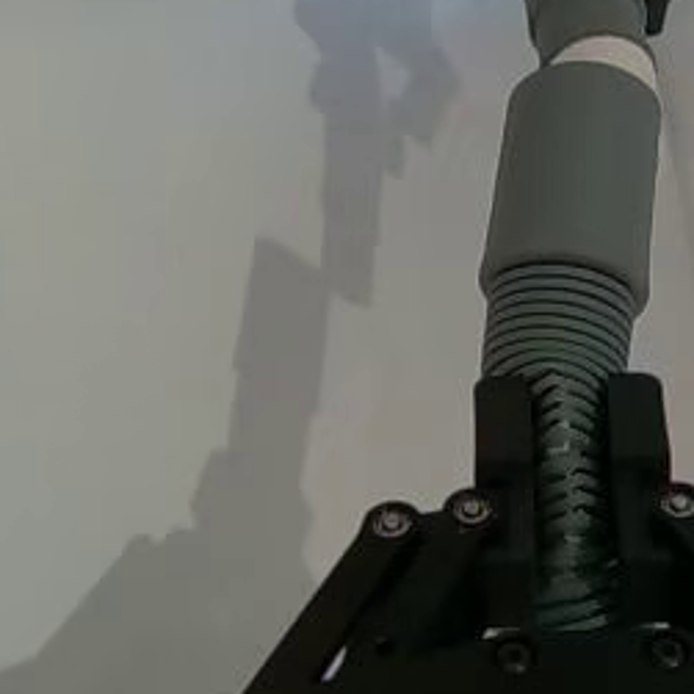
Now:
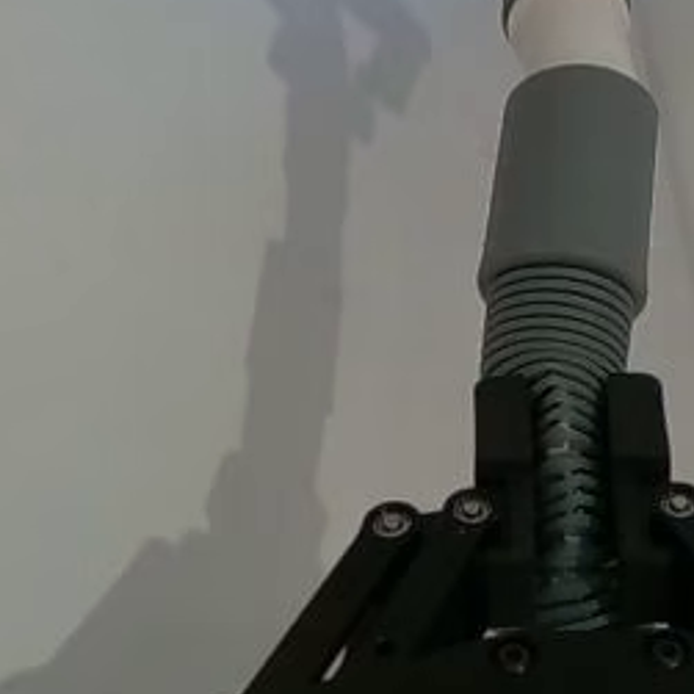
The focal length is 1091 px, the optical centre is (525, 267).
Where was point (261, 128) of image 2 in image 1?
[298, 160]
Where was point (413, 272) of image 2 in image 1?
[435, 299]
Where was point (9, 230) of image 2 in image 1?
[70, 256]
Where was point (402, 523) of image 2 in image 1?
on the gripper
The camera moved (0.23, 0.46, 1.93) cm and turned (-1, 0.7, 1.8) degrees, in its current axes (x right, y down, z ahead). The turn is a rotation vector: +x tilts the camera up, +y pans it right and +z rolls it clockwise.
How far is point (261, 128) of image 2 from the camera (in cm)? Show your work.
In image 1: (298, 160)
Lens distortion: small
Without the rotation = (298, 160) rotated by (1, -0.7, -1.8) degrees = (280, 148)
Shift in y = 148 − 128 = 20 px
Pixels from centre = 148 − 267 = -119 px
Depth = (focal length × move down − pixels from centre × move ahead) ÷ shift = (1091 × 0.46 − (-119) × 1.93) ÷ 20 = (501.86 − (-229.67)) ÷ 20 = 731.53 ÷ 20 = 36.6 cm
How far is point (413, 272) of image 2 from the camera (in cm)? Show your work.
In image 1: (435, 299)
Lens distortion: small
Without the rotation = (435, 299) rotated by (1, -0.7, -1.8) degrees = (422, 283)
Shift in y = 283 − 272 = 11 px
Pixels from centre = 283 − 267 = 16 px
Depth = (focal length × move down − pixels from centre × move ahead) ÷ shift = (1091 × 0.46 − 16 × 1.93) ÷ 11 = (501.86 − 30.88) ÷ 11 = 470.98 ÷ 11 = 42.8 cm
